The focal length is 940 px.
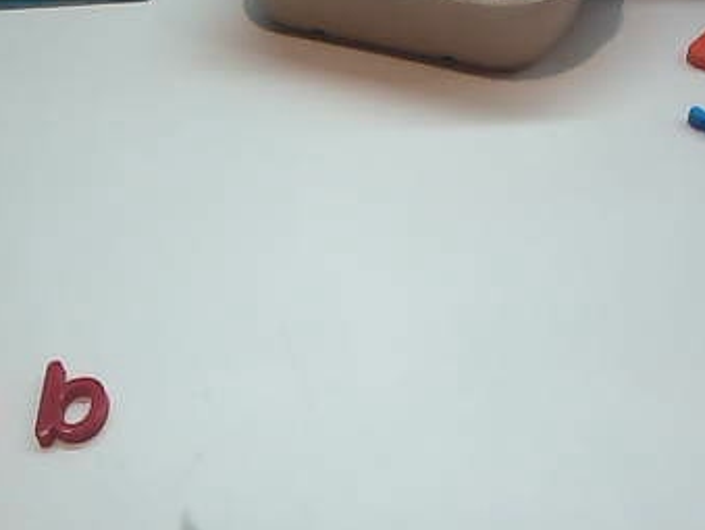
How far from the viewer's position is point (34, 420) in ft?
1.06

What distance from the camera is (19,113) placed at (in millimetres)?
452

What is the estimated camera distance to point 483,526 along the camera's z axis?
0.29 metres

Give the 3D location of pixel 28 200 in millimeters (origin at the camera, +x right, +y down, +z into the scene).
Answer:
(-141, -28, 405)

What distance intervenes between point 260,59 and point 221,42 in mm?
28

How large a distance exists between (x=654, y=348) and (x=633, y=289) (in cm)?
2.6

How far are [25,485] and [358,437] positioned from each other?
109 millimetres

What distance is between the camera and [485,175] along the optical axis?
0.39 meters

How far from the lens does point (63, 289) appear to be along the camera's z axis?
366 mm

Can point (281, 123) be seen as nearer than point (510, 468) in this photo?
No

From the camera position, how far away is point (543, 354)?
1.076 feet

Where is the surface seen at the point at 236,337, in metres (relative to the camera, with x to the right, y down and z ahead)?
(-0.042, 0.026, 0.343)

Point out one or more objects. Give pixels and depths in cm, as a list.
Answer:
- beige tub (427, 3): 41.6 cm

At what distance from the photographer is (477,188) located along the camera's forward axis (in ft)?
1.27

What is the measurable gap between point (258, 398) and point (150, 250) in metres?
0.09

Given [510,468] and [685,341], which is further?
[685,341]

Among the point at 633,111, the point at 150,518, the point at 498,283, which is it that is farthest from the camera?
the point at 633,111

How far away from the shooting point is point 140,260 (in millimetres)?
374
